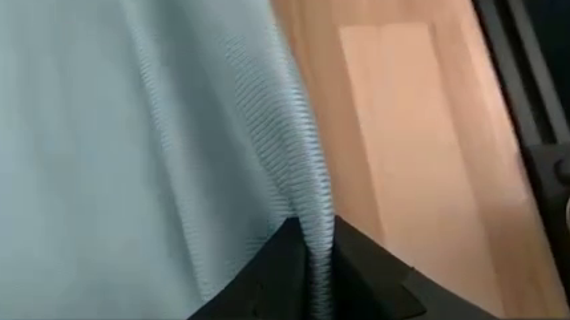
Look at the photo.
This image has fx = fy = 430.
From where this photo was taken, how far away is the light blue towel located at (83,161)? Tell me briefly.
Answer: Looks like 11.7 cm.
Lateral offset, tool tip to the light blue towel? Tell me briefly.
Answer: About 6.1 cm left, I think.
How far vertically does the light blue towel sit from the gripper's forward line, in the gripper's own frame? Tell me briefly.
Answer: Should be 1.5 cm up.
